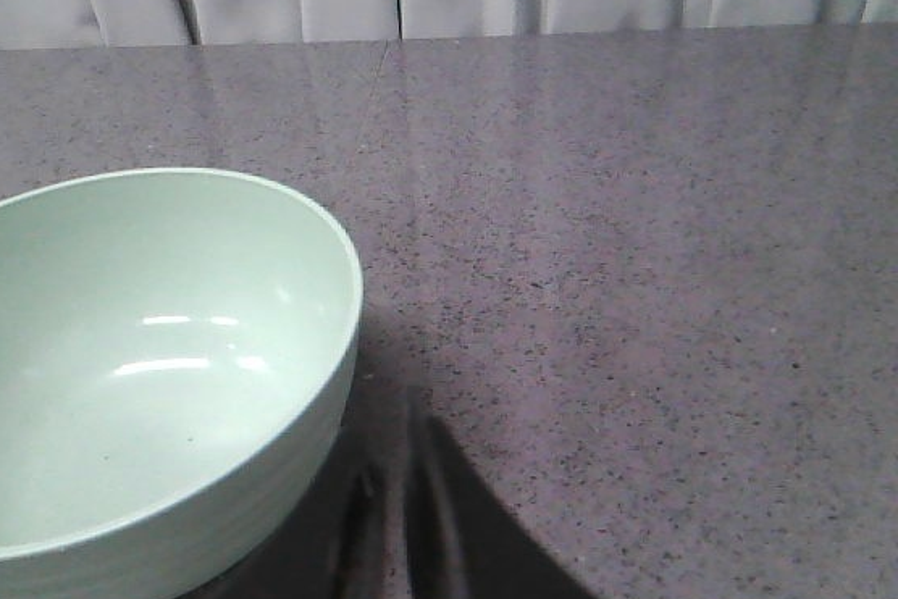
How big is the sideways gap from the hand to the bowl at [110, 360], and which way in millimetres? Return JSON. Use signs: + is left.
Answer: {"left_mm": 129}
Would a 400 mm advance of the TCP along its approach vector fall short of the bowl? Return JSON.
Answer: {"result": false}
